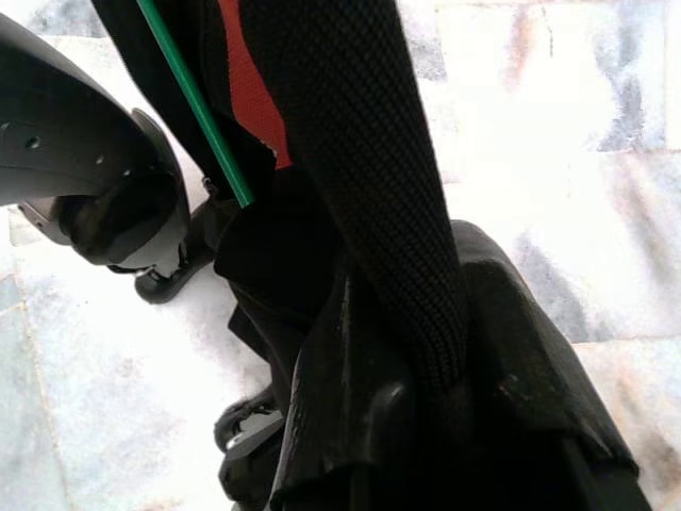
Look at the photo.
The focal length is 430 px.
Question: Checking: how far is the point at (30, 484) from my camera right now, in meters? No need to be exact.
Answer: roughly 0.58 m

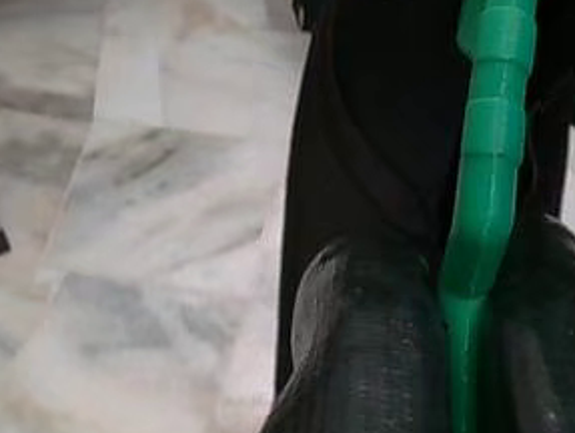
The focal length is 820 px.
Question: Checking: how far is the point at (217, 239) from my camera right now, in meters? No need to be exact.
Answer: roughly 1.17 m

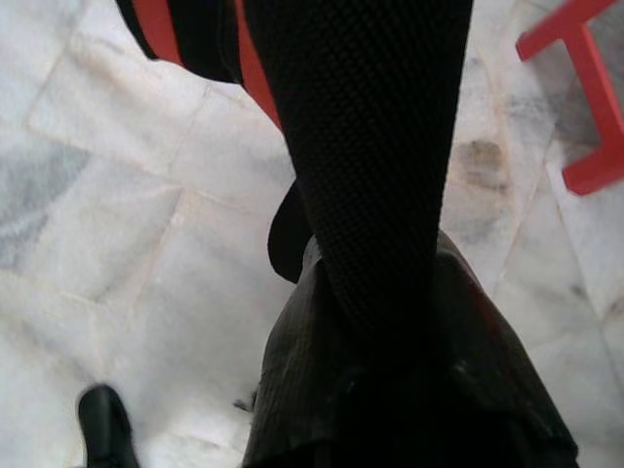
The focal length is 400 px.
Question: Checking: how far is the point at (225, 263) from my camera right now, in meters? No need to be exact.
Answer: roughly 0.69 m

